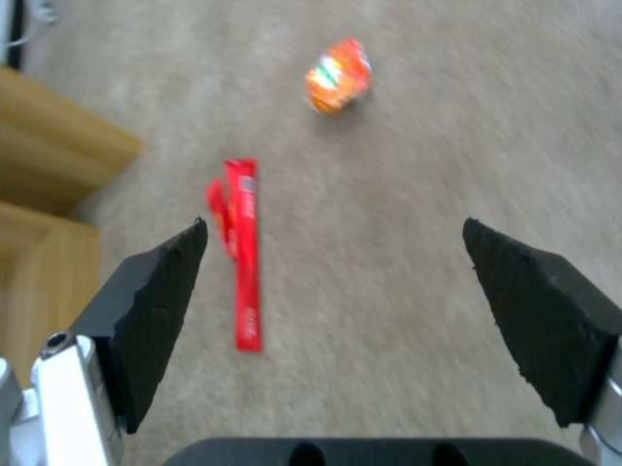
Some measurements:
### How far away from the viewer does the red wrapper located at <243, 253> sit?
A. 813 mm
B. 482 mm
B

### What's the depth of the point at <275, 312> in this frame?
A. 824 mm
B. 475 mm
C. 1429 mm
B

### Given 700 mm, is the point at <455, 169> nearer the camera than that?
A. Yes
B. No
A

### Report the depth value at the point at <332, 103>.
A. 445 mm
B. 233 mm
A

### I want to know how far the red wrapper located at <243, 253> is from the point at <335, 247>.
A. 142 mm
B. 263 mm
C. 77 mm
A

### Can you measure the point at <275, 312> to the point at <438, 364>?
A. 710 mm
B. 233 mm
C. 407 mm
D. 1240 mm
B

### At what distance from the camera does the point at <289, 257> appear?
A. 1514 mm
B. 853 mm
C. 271 mm
D. 481 mm
D

